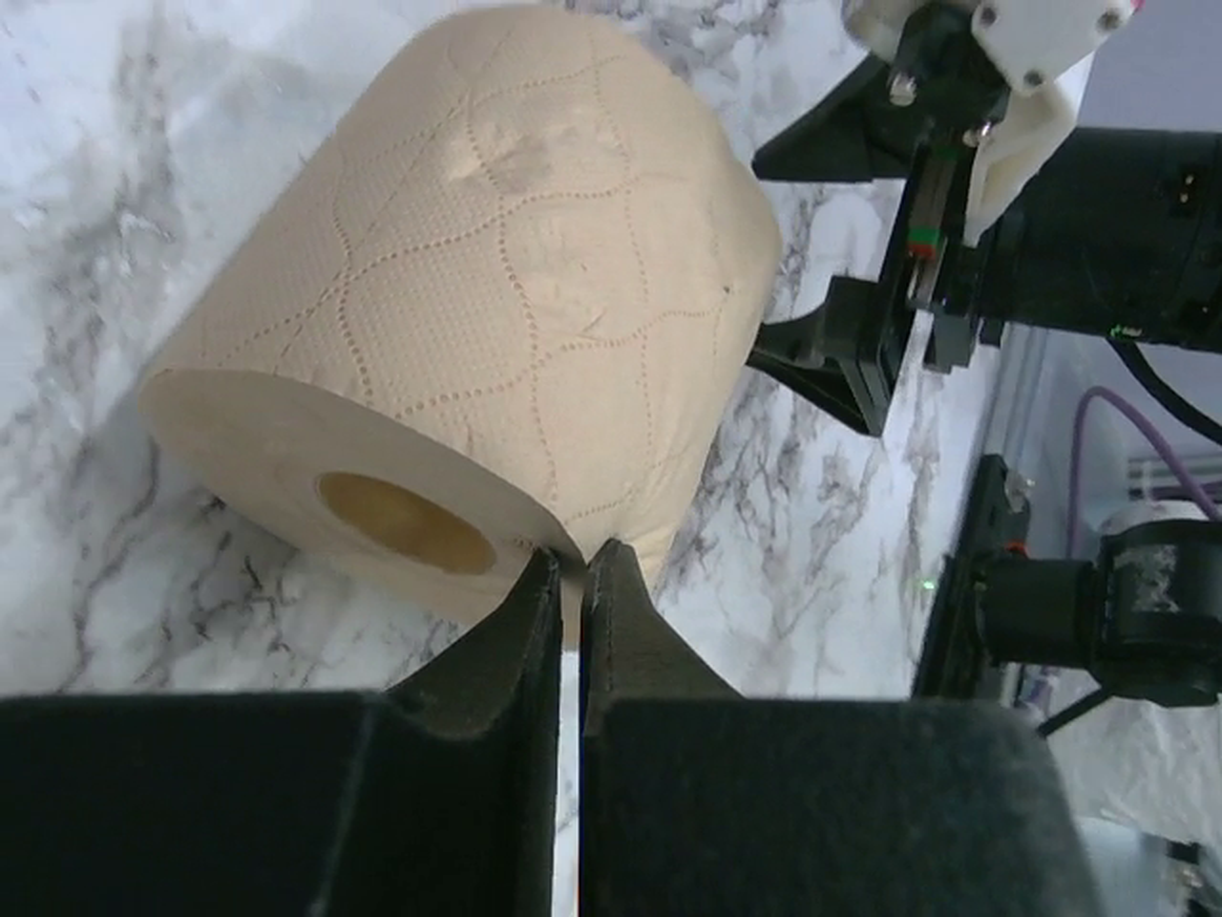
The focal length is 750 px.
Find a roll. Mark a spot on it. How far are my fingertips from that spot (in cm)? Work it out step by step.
Where the fingertips would meet: at (581, 562), depth ≈ 14.9 cm
Roll: at (464, 358), depth ≈ 11.9 cm
Forward = object depth − fingertip depth = 11.9 − 14.9 = -3.0 cm
Right of the fingertips ≈ -1.7 cm
Down from the fingertips ≈ -3.6 cm
Total distance = √(forward² + right² + down²) = √((-3.0)² + (-1.7)² + (-3.6)²) = 5.0 cm
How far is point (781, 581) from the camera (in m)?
0.339
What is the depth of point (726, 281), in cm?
16.0
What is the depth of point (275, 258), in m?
0.123
